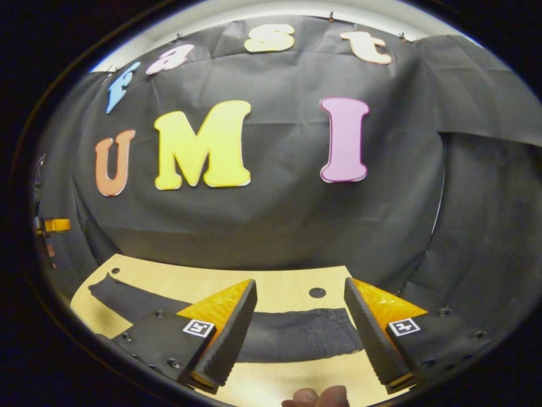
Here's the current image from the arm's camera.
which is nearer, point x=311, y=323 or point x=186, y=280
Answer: point x=311, y=323
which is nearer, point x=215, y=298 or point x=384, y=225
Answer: point x=215, y=298
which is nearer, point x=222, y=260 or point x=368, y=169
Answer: point x=368, y=169
